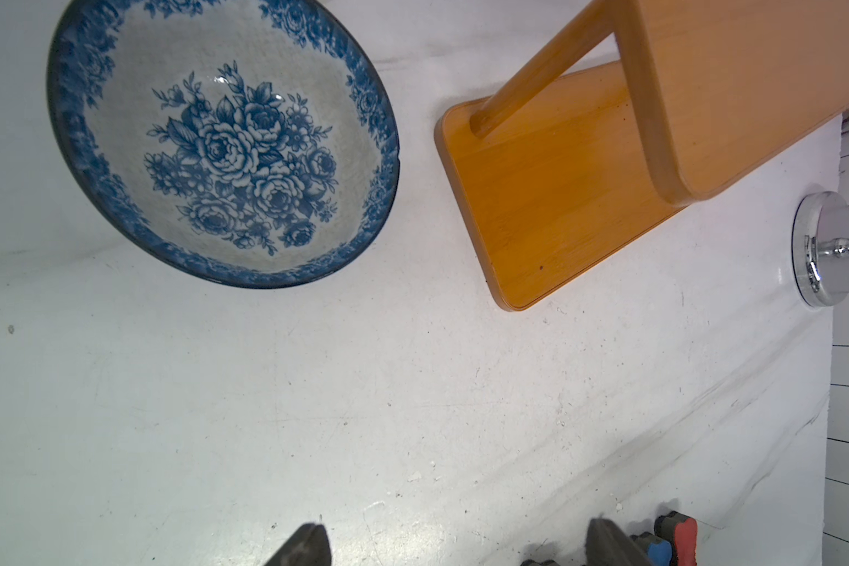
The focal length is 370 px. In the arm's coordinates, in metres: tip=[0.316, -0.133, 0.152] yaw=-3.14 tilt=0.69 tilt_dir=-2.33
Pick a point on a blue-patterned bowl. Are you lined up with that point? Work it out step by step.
Blue-patterned bowl: at (220, 138)
Going straight down, the gripper lands at: (329, 423)
Gap right in the image ≈ -0.055 m
Gap up in the image ≈ 0.136 m
Image right, in the arm's axes = (cos(yaw), sin(yaw)) = (cos(-3.14), sin(-3.14)) = (-1.000, -0.002)
Image up, in the arm's axes = (-sin(yaw), cos(yaw)) = (0.002, -1.000)
Move = gap right × image right + gap up × image up = -0.055 × (-1.000, -0.002) + 0.136 × (0.002, -1.000) = (0.055, -0.136) m
Goal = tip + move = (0.316, -0.133) + (0.055, -0.136) = (0.371, -0.269) m
Distance to move = √(0.055² + (-0.136)²) = 0.147 m
Lined up (within 0.02 m)? 0.147 ≥ 0.02, so no
